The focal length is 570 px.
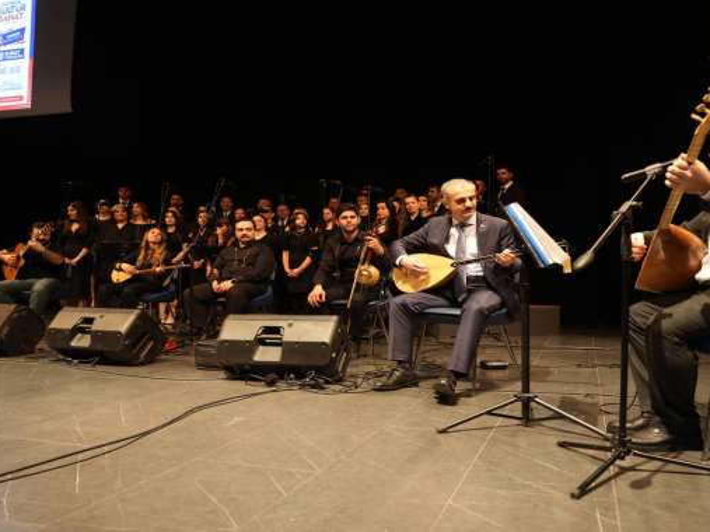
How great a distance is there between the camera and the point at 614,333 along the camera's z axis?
5710 mm

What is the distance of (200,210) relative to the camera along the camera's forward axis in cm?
677

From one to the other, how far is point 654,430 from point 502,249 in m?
1.37

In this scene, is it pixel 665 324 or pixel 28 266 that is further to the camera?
pixel 28 266

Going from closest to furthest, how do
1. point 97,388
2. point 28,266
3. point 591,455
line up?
point 591,455 < point 97,388 < point 28,266

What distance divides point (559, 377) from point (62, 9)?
5.66 m

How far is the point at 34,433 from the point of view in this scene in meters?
2.39

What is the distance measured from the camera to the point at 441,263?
3.31 metres

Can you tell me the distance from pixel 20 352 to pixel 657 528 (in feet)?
15.0

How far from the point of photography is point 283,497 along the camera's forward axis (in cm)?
166

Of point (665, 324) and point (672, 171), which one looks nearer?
point (672, 171)

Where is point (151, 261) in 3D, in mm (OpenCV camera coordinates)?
(-1880, -45, 5444)

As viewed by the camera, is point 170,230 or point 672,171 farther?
point 170,230

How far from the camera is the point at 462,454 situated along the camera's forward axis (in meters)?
2.03

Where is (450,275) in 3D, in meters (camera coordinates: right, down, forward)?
(0.55, 0.05, 3.22)

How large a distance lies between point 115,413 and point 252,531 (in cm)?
152

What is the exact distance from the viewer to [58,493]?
1734 millimetres

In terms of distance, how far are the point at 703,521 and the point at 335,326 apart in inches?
88.5

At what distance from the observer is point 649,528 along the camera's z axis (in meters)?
1.40

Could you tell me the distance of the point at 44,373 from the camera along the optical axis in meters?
3.80

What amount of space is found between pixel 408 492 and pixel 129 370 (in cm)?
278

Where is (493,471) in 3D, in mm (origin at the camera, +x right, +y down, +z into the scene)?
(459, 679, 1847)

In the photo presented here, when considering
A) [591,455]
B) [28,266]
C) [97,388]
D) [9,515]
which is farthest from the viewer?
[28,266]
